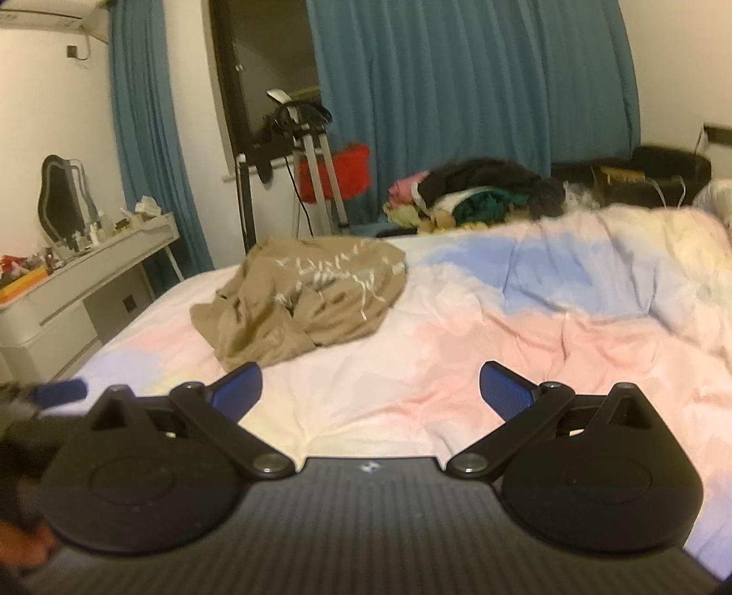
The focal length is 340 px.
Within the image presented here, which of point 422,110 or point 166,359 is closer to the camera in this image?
point 166,359

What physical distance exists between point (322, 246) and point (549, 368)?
41.9 cm

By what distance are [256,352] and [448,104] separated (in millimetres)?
1387

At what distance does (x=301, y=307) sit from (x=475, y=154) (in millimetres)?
1266

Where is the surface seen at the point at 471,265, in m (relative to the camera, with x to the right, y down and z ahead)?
(0.157, -0.037, 0.528)

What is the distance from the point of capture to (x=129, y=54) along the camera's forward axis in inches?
53.09

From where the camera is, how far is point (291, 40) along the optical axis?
1483mm

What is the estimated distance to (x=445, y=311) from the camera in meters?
0.43

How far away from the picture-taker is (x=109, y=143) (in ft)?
5.18

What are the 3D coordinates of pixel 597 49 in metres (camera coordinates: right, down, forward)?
(1.020, -1.085, 1.003)

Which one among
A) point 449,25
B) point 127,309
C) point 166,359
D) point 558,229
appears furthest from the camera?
point 127,309

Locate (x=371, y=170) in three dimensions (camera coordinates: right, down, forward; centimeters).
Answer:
(-0.9, -55.2, 152.6)

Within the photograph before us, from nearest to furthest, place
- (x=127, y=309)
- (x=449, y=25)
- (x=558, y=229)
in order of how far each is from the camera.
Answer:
1. (x=558, y=229)
2. (x=449, y=25)
3. (x=127, y=309)

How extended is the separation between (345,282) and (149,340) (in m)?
0.37

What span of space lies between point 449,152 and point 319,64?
74.6 cm

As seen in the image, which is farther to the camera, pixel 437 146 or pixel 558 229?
pixel 437 146

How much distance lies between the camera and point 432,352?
0.37 m

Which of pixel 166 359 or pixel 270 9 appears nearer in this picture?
pixel 166 359

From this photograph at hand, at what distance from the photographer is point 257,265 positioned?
1.817ft

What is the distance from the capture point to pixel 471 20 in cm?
112.2

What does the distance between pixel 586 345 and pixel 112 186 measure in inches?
97.20

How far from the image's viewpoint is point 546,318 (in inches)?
14.92

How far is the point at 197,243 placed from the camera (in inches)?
76.41
